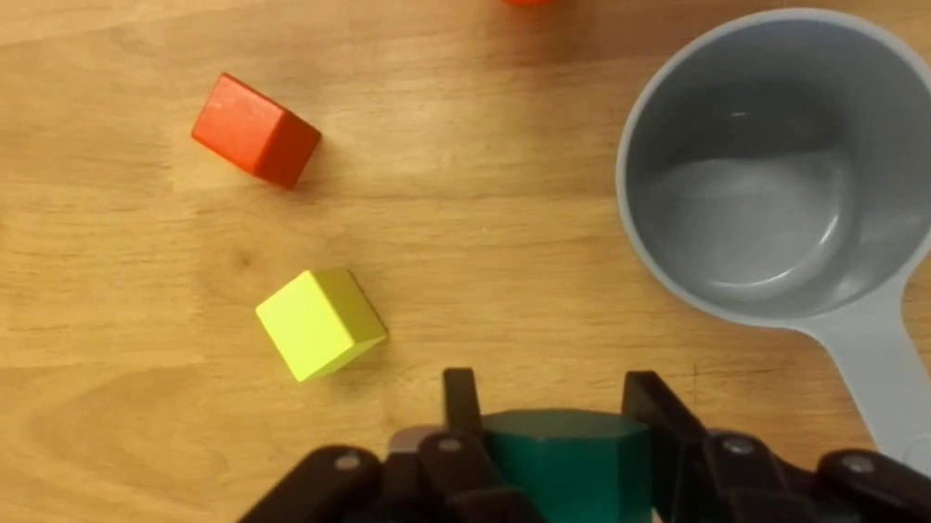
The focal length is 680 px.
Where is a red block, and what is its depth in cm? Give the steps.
Location: (256, 132)
Edges: (204, 103), (306, 164)
Span in pixels = √((306 − 204)² + (164 − 103)²) = 119 px
Physical span ≈ 4.4 cm
Depth = focal length × physical span ÷ span in pixels = 680 × 4.4 ÷ 119 = 25.1 cm
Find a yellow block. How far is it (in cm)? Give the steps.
Location: (316, 325)
Edges: (276, 347), (364, 294)
Span in pixels = √((364 − 276)² + (347 − 294)²) = 103 px
Physical span ≈ 4.2 cm
Depth = focal length × physical span ÷ span in pixels = 680 × 4.2 ÷ 103 = 27.7 cm
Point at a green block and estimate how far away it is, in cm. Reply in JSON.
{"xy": [586, 492], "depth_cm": 13.8}
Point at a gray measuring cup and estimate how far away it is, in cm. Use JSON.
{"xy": [785, 213], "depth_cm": 23.9}
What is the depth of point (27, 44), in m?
0.32
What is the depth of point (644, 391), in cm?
15.6
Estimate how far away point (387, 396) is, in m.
0.28
